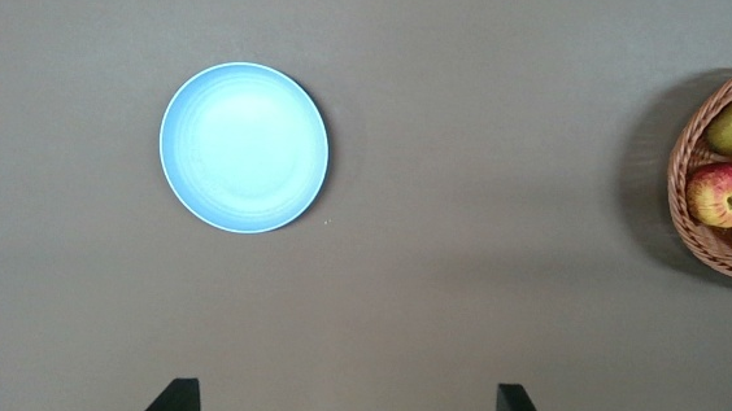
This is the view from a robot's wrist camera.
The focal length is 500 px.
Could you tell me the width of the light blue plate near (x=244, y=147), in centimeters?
19.9cm
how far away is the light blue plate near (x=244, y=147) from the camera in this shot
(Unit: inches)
24.0in
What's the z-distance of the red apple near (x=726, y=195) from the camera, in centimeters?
53.9cm
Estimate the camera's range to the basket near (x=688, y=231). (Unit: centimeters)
56.3cm
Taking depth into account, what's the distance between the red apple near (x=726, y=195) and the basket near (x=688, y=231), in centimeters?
5.3cm
